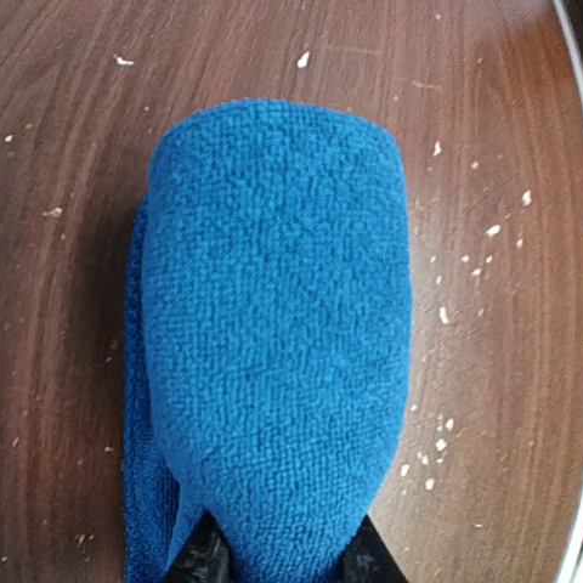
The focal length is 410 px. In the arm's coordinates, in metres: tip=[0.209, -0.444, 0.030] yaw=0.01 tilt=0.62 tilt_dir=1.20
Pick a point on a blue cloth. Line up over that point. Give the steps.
Blue cloth: at (271, 298)
Going straight down, the gripper lands at: (284, 515)
Offset right in the image ~ -0.011 m
Offset up in the image ~ 0.049 m
Image right, in the arm's axes = (cos(yaw), sin(yaw)) = (cos(0.01), sin(0.01)) = (1.000, 0.010)
Image up, in the arm's axes = (-sin(yaw), cos(yaw)) = (-0.010, 1.000)
Move = offset right * image right + offset up * image up = -0.011 * (1.000, 0.010) + 0.049 * (-0.010, 1.000) = (-0.011, 0.049) m
Goal = tip + move = (0.209, -0.444) + (-0.011, 0.049) = (0.198, -0.395) m
Length of the move = sqrt((-0.011)**2 + 0.049**2) = 0.050 m
Lined up already (within 0.02 m)? 0.050 >= 0.02, so no
